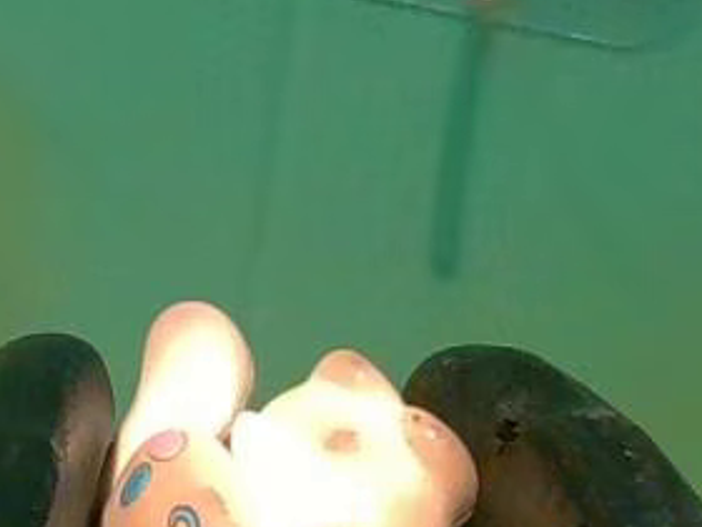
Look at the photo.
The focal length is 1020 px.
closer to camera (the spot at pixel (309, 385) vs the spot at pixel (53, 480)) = spot at pixel (53, 480)
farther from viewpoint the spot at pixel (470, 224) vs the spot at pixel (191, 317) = spot at pixel (470, 224)
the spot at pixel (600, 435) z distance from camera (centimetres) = 7.8
